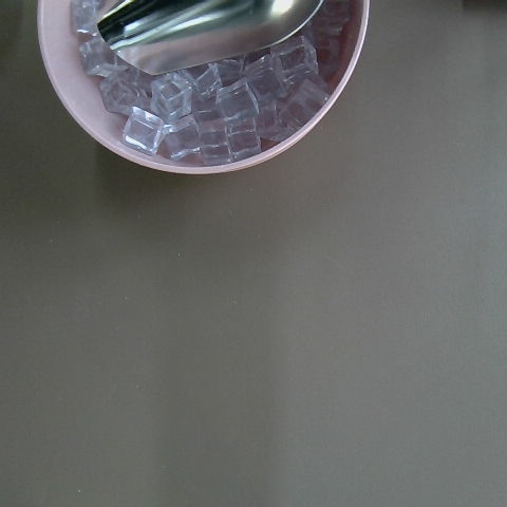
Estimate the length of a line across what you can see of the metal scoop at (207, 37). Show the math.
True size ~ 12.6 cm
Edges: (102, 37), (287, 37)
Size in pixels = 287 - 102 = 185 px
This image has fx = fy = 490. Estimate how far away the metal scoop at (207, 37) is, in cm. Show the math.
Distance = focal length * true size / size in pixels = 490 * 12.6 / 185 = 33.4 cm
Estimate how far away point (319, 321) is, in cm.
38.0
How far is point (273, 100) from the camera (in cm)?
33.2
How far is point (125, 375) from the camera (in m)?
0.389
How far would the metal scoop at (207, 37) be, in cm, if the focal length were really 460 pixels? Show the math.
Distance = focal length * true size / size in pixels = 460 * 12.6 / 185 = 31.3 cm
